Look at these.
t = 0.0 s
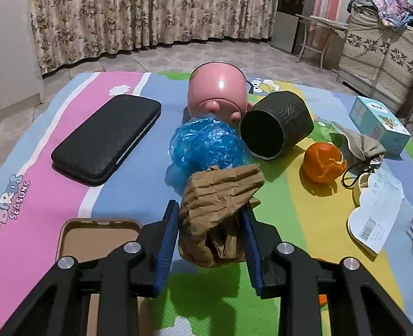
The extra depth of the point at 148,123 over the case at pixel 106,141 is 1.6in.
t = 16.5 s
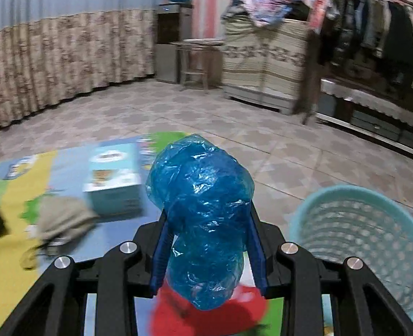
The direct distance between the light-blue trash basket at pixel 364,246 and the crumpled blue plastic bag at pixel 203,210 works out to 15.6in.
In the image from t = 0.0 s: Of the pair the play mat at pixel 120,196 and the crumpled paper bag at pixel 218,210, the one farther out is the play mat.
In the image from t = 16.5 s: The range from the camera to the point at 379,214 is 11.5in.
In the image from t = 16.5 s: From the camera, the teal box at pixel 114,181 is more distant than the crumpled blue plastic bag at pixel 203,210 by 6.5in.
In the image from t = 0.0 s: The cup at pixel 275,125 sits 8.1in from the camera.
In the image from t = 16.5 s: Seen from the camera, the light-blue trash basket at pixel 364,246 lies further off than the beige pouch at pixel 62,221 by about 4.0in.
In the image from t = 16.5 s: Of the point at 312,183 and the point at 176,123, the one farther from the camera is the point at 176,123.
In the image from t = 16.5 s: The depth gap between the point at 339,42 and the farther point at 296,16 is 10.5in.
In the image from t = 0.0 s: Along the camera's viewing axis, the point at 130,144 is 9.4in out.
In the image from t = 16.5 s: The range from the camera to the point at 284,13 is 57.7in.
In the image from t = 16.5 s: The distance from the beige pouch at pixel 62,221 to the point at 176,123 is 58.1in.
